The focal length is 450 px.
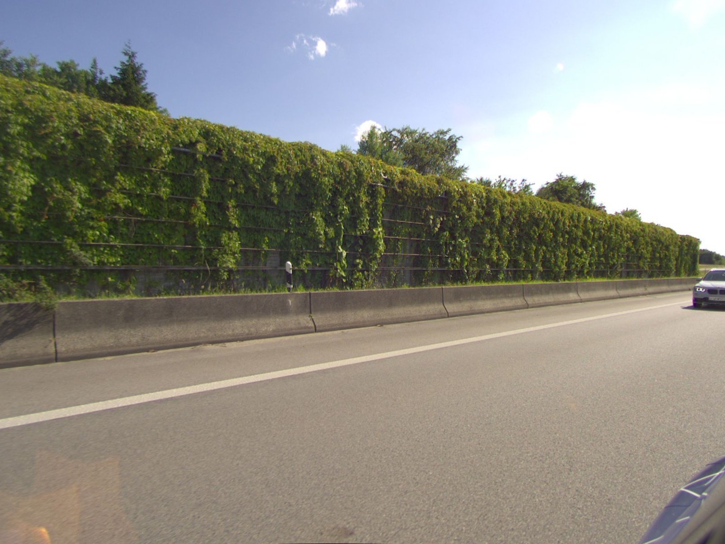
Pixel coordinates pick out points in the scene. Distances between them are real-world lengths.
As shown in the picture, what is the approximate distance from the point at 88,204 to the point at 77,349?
10.1 ft

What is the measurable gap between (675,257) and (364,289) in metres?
35.3

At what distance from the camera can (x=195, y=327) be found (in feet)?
26.7

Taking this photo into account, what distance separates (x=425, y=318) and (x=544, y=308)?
5952mm

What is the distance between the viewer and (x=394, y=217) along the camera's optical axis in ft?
48.4

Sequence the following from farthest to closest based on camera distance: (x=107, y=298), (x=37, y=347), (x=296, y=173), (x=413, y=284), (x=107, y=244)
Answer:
(x=413, y=284), (x=296, y=173), (x=107, y=244), (x=107, y=298), (x=37, y=347)

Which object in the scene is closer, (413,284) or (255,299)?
(255,299)

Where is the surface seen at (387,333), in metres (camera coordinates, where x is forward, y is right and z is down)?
(10.02, 0.54, 1.31)

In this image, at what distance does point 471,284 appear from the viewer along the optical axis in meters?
14.7

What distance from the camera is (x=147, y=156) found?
30.2 feet

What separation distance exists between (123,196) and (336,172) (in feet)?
18.2

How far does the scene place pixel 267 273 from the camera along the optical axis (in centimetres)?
1148

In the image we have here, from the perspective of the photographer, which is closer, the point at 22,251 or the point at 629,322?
the point at 22,251

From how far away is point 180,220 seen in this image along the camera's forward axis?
964 centimetres

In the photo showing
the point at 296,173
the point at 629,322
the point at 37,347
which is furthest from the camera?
the point at 629,322

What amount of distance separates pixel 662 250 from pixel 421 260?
28675 millimetres

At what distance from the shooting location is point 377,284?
14378mm

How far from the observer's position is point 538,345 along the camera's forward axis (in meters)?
8.75

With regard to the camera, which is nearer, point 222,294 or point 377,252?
point 222,294

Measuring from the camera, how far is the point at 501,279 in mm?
19646

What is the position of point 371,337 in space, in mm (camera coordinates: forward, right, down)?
(9437, 169, 1309)

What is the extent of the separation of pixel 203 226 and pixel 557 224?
1774cm

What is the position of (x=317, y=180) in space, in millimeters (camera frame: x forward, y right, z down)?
(11892, -1194, -2350)
